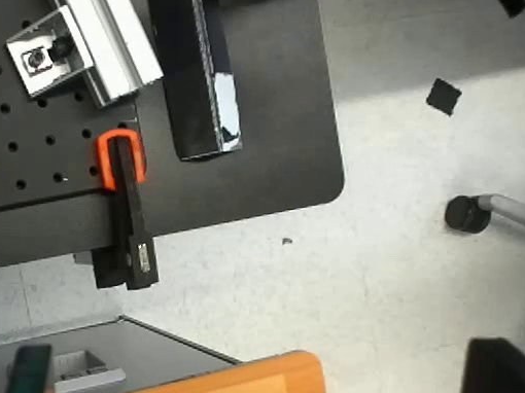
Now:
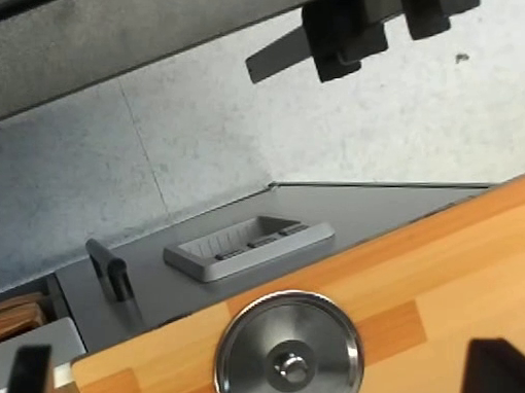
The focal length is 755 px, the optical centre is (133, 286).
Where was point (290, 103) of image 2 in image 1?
hidden
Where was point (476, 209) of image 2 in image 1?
[208, 382]
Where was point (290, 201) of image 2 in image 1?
[127, 336]
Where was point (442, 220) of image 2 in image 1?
[183, 386]
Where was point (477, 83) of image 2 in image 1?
[296, 263]
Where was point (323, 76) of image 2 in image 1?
[97, 285]
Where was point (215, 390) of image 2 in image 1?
out of view
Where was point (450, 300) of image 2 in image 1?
out of view
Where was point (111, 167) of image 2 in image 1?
out of view
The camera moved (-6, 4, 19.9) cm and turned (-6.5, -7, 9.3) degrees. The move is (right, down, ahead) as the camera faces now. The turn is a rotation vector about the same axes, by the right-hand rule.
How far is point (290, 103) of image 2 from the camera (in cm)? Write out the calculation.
Same point in image 1: hidden, so can't triangulate
Estimated depth ≈ 100.9 cm
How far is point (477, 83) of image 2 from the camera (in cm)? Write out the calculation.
Same point in image 1: (296, 263)
Lens distortion: small
Without the rotation = (296, 263) rotated by (6.5, 7, -9.3) degrees = (385, 139)
Disparity in x = 385 - 477 = -92 px
Pixels from centre = 385 - 133 = 252 px
Depth = (focal length × move right - pixels from centre × move ahead) / disparity = (755 × (-6) - 252 × 19.9) / (-92) = (-4530 - 5014.8) / (-92) = -9544.8 / (-92) = 103.7 cm
